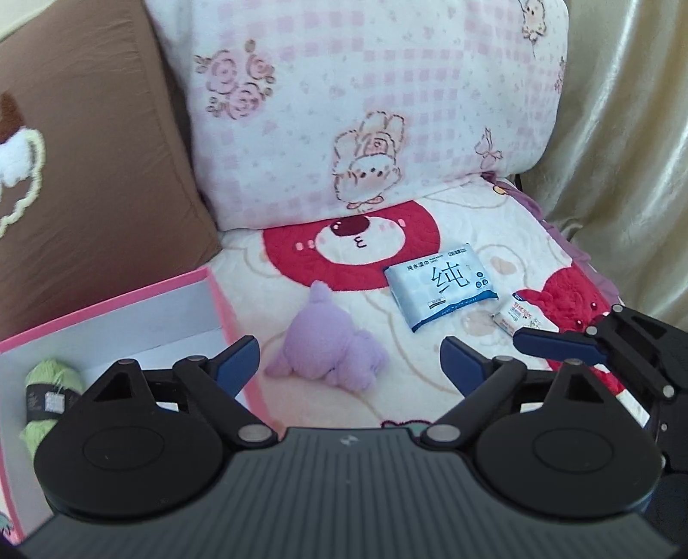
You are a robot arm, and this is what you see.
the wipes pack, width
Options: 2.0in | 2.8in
2.8in
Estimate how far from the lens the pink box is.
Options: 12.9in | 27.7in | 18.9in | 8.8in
8.8in
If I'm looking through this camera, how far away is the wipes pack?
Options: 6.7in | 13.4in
13.4in
